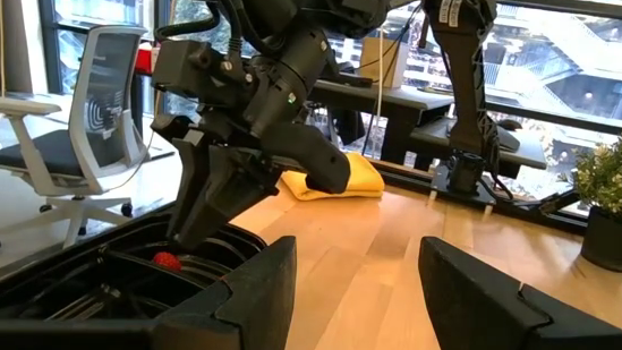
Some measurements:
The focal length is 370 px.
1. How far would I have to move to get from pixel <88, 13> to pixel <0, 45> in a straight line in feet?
2.7
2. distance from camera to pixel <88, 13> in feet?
12.1
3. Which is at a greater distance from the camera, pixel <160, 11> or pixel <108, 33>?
pixel <160, 11>
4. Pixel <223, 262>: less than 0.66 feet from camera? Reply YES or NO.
NO
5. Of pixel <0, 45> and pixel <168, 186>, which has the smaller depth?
pixel <168, 186>
